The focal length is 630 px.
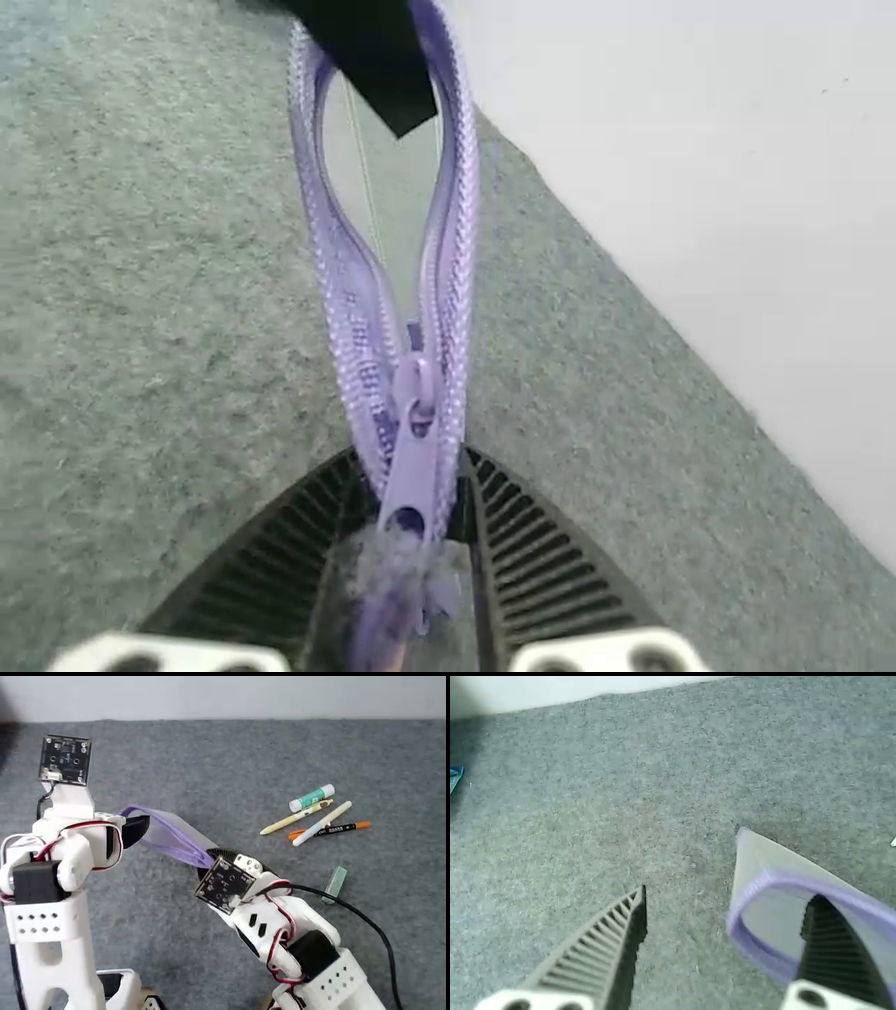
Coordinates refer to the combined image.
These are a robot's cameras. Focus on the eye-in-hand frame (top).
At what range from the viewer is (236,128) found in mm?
395

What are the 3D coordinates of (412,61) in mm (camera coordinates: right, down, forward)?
(-9, -51, 116)

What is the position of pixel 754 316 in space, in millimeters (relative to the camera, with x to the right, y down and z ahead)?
(211, -14, 456)

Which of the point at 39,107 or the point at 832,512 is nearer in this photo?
the point at 39,107

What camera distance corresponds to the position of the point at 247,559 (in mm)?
90

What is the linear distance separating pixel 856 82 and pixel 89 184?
43.4 cm

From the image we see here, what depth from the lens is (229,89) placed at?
0.41 metres

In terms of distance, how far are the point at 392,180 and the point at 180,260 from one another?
159 millimetres

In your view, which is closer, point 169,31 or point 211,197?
point 211,197

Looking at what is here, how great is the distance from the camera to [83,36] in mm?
379

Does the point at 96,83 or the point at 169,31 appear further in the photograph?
the point at 169,31

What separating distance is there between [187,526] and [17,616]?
61 millimetres

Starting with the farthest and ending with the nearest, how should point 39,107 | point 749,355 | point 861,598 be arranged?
point 749,355 → point 861,598 → point 39,107

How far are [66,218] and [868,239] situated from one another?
17.90 inches

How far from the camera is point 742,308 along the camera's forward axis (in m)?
0.46

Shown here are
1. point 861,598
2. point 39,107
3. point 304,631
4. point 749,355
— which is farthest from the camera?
point 749,355

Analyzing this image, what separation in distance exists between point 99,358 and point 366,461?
0.21 metres

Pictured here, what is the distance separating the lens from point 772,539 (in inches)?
15.55

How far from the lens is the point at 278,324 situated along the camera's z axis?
0.32 metres

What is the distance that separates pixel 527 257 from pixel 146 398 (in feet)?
0.89

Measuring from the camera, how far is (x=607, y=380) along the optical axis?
1.361 ft

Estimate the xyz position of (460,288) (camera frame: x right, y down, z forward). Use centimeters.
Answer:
(0.0, -0.9, 11.9)

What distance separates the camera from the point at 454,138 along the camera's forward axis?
0.12 metres
